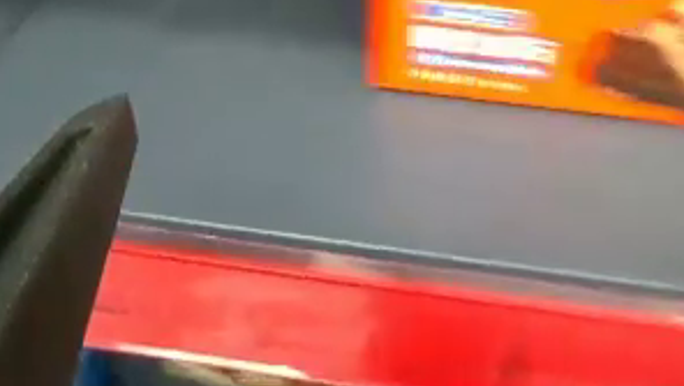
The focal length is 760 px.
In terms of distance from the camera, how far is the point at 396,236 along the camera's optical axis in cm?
25.7

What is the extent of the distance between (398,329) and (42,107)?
0.167 meters

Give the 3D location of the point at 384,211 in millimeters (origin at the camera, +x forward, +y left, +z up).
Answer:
(265, -15, -6)

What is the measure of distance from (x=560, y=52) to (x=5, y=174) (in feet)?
0.688

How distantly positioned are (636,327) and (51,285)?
0.197m

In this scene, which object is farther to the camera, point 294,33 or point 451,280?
point 294,33

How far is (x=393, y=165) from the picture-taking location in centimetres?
28.2

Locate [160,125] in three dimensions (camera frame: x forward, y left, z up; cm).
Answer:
(29.8, 7.0, 2.6)

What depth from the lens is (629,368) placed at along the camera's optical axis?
0.247 m

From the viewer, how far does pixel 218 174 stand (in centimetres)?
27.9

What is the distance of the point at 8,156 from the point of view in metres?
0.286

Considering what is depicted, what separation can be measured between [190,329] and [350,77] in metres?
0.122

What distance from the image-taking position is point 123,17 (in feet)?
1.154

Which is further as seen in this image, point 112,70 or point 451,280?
point 112,70

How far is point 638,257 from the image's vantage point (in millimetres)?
250

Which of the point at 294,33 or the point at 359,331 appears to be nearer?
the point at 359,331

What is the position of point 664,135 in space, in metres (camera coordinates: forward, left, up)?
(0.294, -0.128, 0.023)

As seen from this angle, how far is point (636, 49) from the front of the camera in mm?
278

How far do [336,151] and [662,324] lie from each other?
0.128 metres

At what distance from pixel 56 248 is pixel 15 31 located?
0.933 ft

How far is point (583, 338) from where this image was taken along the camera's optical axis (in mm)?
245
